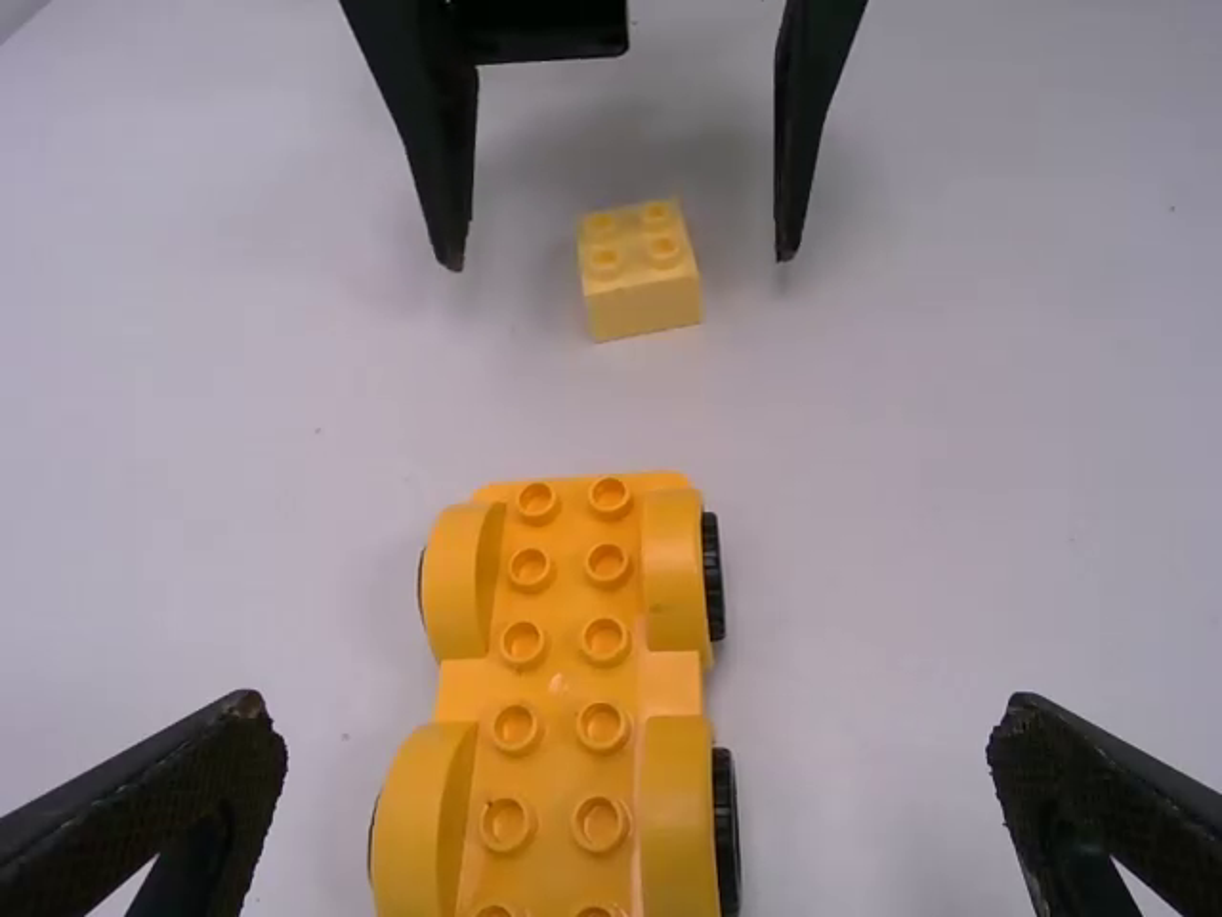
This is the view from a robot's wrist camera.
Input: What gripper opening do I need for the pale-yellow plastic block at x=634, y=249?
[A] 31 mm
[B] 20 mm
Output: [A]
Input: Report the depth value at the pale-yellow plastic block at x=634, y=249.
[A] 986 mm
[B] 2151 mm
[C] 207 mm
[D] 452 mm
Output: [C]
